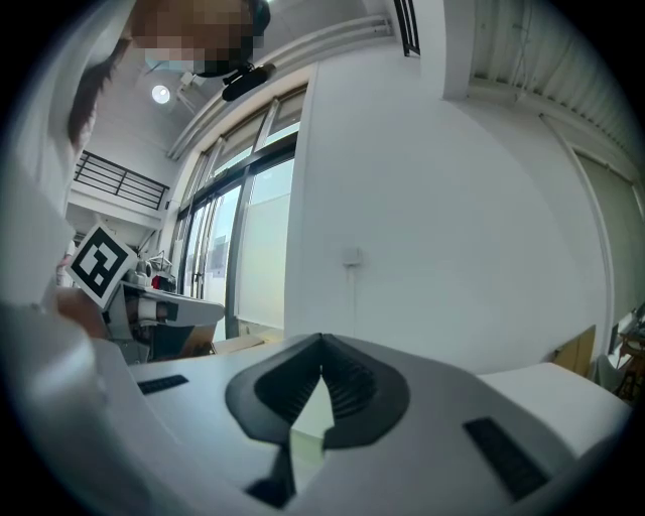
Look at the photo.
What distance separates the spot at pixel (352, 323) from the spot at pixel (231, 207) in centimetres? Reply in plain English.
That's roughly 207.6 centimeters.
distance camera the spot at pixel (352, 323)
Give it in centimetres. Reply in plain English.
Estimated at 65.6 centimeters.
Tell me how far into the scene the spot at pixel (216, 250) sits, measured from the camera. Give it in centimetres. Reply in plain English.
Depth: 176.9 centimeters.
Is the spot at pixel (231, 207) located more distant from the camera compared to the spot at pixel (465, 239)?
Yes
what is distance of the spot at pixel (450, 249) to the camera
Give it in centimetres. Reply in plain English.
Around 54.1 centimeters.
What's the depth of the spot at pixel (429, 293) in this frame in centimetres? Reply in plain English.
Depth: 55.0 centimeters.
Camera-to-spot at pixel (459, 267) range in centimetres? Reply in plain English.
That's 51.6 centimeters.
